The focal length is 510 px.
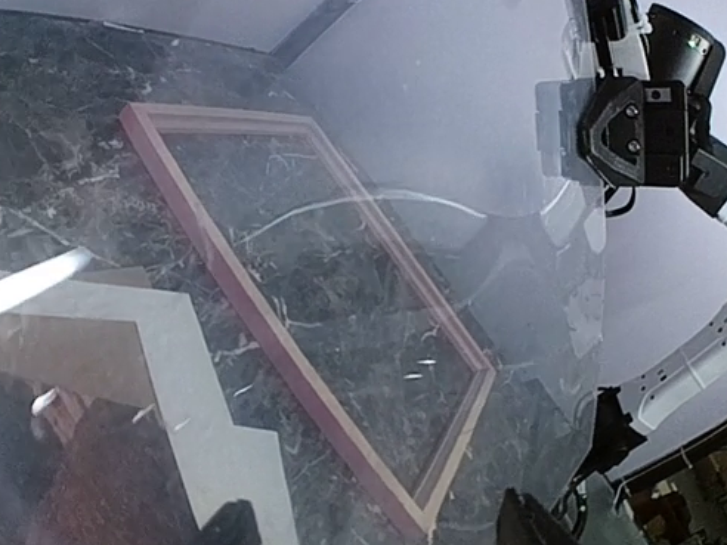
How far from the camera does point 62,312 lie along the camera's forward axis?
25.9cm

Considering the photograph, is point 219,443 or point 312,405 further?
point 312,405

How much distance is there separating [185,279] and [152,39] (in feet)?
1.091

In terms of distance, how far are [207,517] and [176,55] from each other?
49.9cm

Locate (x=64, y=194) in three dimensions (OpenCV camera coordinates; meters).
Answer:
(-0.208, -0.053, 0.307)

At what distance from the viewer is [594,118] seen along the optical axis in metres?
0.242

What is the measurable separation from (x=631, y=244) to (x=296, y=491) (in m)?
0.645

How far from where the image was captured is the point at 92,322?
0.271 metres

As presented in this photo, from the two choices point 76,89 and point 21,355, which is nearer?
point 21,355

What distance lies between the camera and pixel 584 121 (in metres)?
0.248

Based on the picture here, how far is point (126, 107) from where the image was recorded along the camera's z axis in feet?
1.278

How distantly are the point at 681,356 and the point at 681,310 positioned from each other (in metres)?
0.233

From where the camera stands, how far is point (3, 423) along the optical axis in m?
0.196

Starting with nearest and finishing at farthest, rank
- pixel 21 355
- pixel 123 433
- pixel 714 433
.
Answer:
1. pixel 21 355
2. pixel 123 433
3. pixel 714 433

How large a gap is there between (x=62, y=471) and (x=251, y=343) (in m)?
0.184

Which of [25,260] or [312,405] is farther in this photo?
[312,405]

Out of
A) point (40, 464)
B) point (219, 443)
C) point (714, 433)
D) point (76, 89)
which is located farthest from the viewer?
point (714, 433)

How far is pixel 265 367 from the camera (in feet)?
1.214

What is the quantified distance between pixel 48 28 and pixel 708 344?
30.63 inches

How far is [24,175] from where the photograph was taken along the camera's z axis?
0.939 ft

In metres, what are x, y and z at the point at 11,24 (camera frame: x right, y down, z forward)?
(-0.312, -0.215, 0.334)

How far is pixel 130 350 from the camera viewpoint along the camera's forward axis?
11.12 inches

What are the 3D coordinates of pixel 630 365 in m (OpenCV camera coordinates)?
(0.451, 0.161, 0.770)
